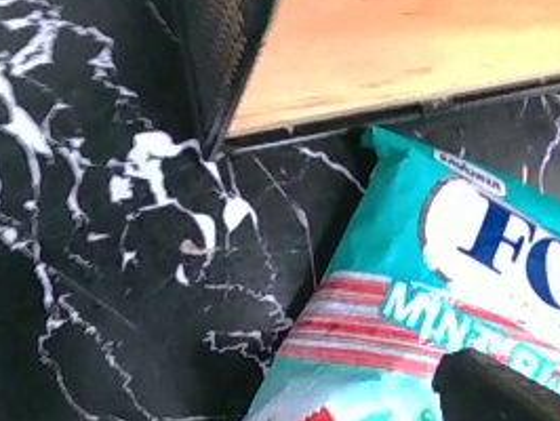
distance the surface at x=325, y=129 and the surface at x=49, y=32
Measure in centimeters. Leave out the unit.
8.6
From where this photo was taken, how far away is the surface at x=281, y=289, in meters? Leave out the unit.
0.239
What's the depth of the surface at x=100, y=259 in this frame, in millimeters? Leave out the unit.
231
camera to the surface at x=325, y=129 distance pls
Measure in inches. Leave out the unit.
9.7
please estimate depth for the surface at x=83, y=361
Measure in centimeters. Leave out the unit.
22.6
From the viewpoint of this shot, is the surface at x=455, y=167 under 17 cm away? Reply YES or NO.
NO
